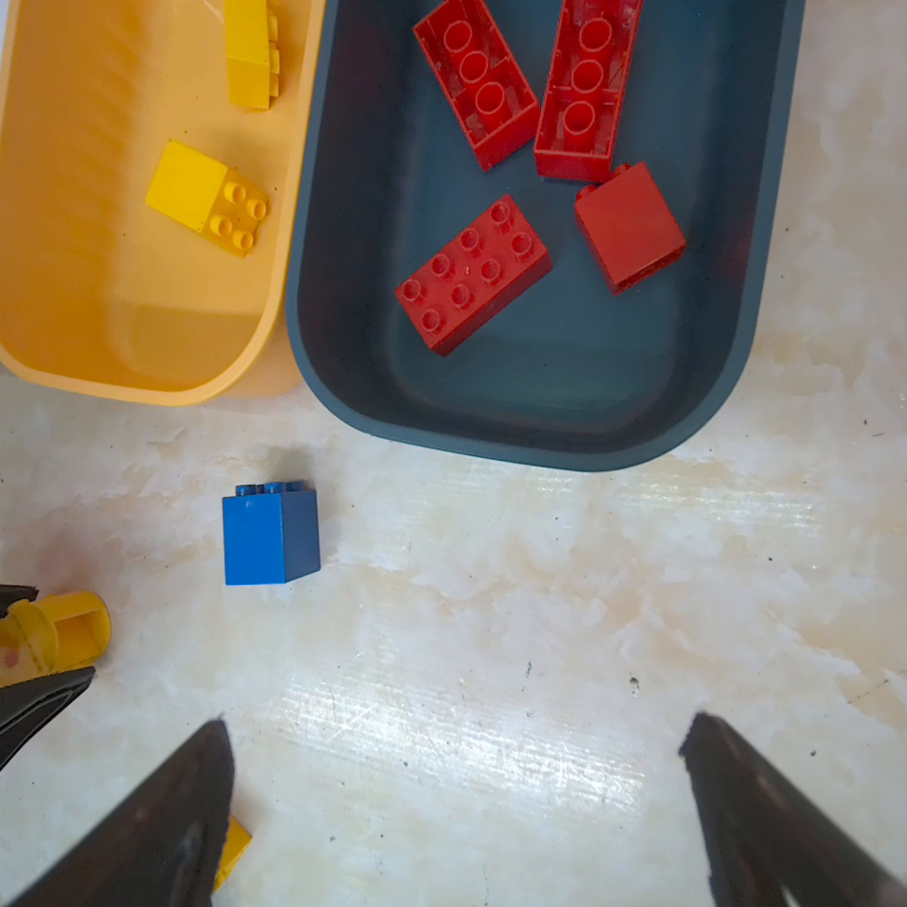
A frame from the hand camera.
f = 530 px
Starting from the centre of the picture, which direction leads toward the dark blue tub at column 590, row 379, right or left?
[A] right
[B] left
=> A
To centre the blue brick at column 272, row 549 in view, should the wrist camera pan left or right?
[A] left
[B] right
=> A
Because of the blue brick at column 272, row 549, which side of the frame is the risky lane, right or left?
[A] right
[B] left
=> B
